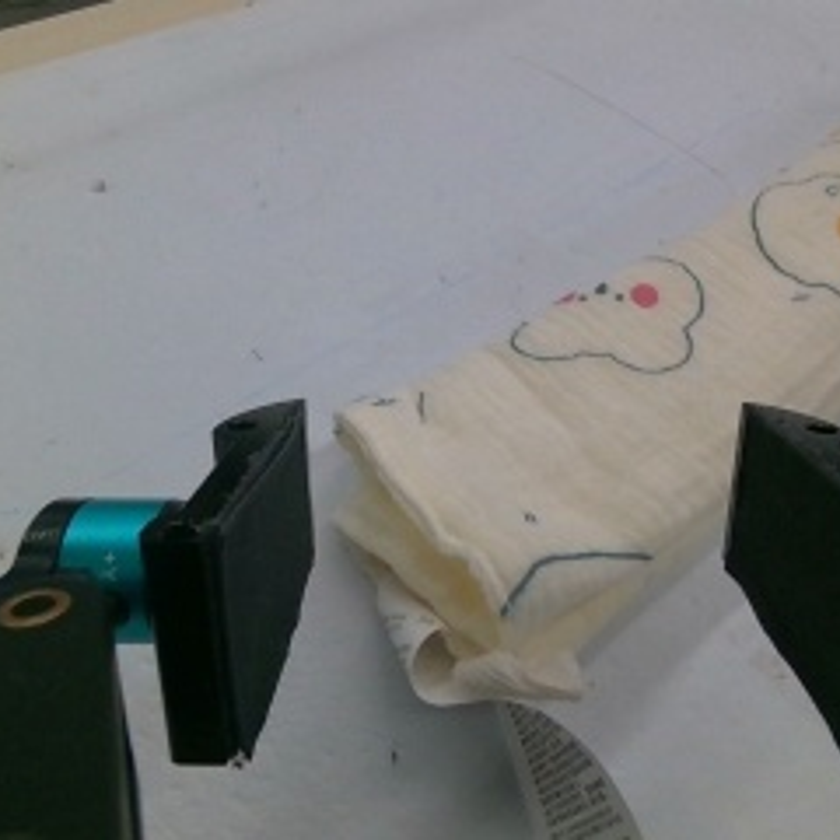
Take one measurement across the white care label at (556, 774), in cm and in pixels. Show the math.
Physical size ≈ 1.6 cm
Endpoints: (523, 785), (597, 763)
Size in pixels = √((597 - 523)² + (785 - 763)²) = 77 px
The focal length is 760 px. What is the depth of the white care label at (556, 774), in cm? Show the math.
Distance = focal length × physical size / size in pixels = 760 × 1.6 / 77 = 15.8 cm
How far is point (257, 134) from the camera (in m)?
0.29
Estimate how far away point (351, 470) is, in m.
0.20
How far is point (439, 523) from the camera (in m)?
0.15
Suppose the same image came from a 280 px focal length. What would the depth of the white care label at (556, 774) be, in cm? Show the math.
Distance = focal length × physical size / size in pixels = 280 × 1.6 / 77 = 5.8 cm
